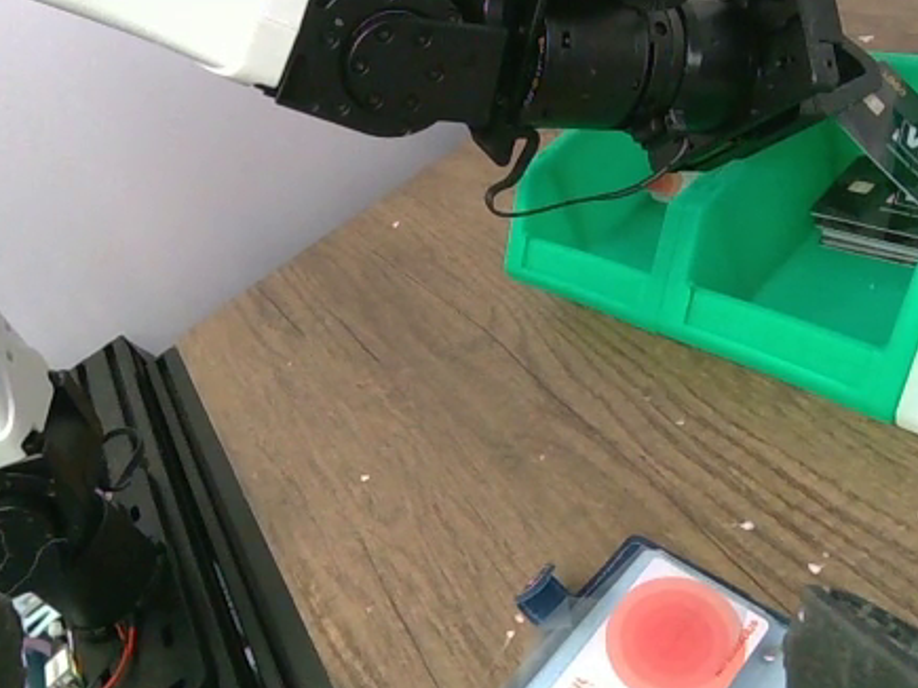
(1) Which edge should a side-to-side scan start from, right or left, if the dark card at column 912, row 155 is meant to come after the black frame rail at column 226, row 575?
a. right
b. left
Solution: b. left
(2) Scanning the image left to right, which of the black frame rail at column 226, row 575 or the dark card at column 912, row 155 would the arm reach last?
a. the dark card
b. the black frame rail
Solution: a. the dark card
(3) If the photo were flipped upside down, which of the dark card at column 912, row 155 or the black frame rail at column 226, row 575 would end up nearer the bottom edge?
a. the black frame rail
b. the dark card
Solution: b. the dark card
